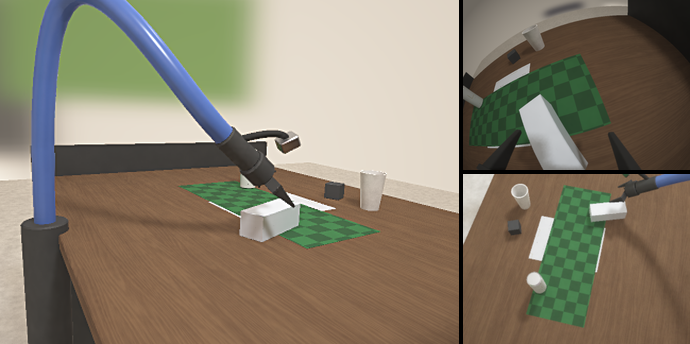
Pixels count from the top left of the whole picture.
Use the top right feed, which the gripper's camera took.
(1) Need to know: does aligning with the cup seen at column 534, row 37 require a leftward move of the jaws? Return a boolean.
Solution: True
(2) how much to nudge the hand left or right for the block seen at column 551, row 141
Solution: It comes to 2 cm to the left.
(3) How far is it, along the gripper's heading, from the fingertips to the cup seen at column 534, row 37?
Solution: Roughly 29 cm.
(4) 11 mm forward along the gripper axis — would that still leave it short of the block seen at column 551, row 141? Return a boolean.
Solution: True
